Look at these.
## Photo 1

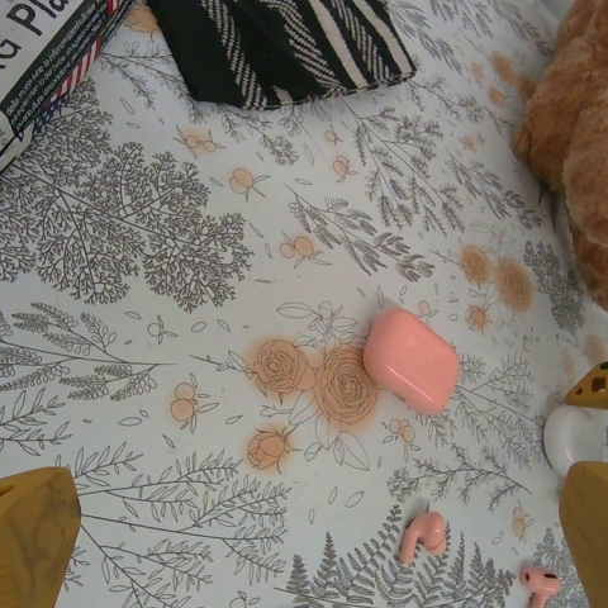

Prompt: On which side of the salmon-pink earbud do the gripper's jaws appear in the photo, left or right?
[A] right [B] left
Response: B

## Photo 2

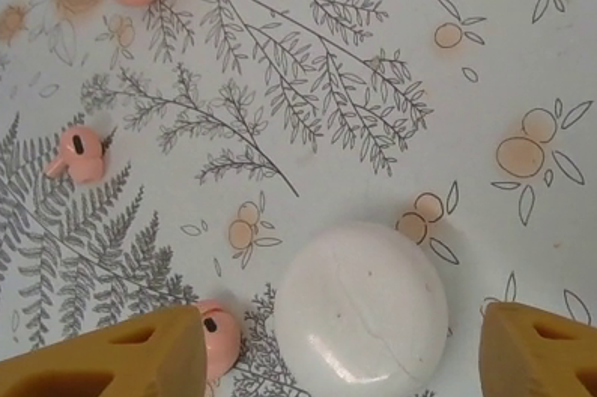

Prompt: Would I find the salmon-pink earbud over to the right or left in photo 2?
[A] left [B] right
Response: A

